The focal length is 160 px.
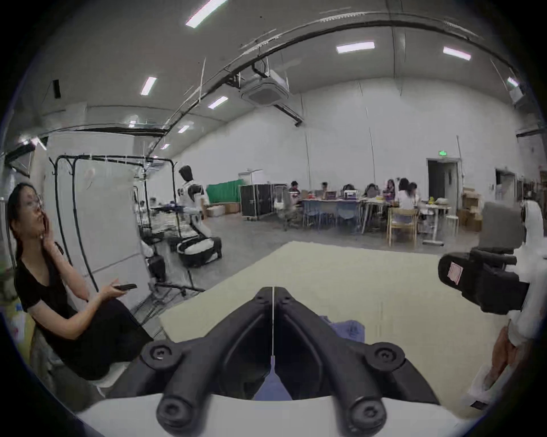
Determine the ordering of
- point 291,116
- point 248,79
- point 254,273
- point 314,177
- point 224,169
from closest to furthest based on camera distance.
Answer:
point 254,273, point 248,79, point 291,116, point 314,177, point 224,169

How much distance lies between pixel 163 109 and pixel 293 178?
21.599 feet

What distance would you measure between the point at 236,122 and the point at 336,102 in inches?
215.84

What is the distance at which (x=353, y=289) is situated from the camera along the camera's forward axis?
31.38 inches

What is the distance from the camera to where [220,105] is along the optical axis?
620.1 cm

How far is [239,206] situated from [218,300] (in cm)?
764.0

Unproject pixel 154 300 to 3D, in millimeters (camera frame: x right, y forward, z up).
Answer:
(-1278, 1280, -874)

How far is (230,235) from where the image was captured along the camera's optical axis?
405.6 cm

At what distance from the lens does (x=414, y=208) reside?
2.150 metres

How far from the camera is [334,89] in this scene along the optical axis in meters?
4.864

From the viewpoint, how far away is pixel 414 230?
221.7 cm

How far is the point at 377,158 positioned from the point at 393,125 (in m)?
1.461

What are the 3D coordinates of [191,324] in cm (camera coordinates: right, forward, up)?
(-39.1, 60.3, -50.6)

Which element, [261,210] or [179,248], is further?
[261,210]

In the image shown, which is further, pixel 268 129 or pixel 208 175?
pixel 208 175

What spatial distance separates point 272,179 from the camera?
7365 millimetres

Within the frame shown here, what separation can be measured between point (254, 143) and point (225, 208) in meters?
3.599

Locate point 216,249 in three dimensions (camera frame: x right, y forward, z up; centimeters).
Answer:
(-91.4, 248.1, -48.8)

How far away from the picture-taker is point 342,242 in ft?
9.583

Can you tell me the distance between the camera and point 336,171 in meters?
5.638

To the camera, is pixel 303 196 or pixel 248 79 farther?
pixel 303 196

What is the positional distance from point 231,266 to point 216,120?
855.2 cm

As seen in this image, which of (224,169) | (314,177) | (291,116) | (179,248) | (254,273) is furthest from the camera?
(224,169)
